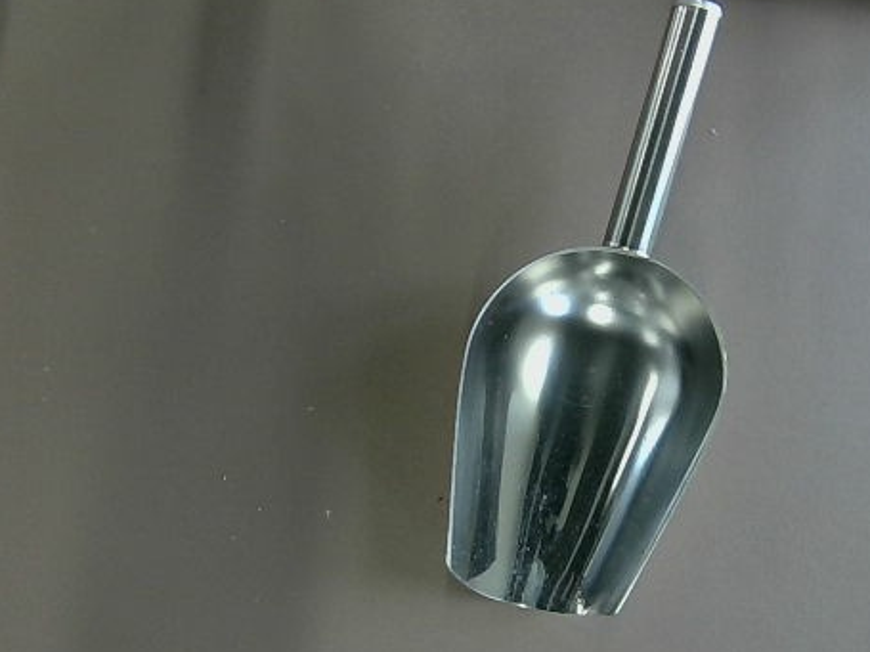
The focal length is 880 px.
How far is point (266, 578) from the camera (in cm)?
35.5
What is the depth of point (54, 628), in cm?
34.9
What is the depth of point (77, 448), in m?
0.35
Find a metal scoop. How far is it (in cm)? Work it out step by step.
Position in the image: (597, 366)
Endpoints: (505, 281), (710, 322)
Span in the image = √((710 − 505)² + (322 − 281)²) = 209 px
Physical span ≈ 7.6 cm
Distance from the camera = focal length × physical span / span in the image = 880 × 7.6 / 209 = 32.0 cm
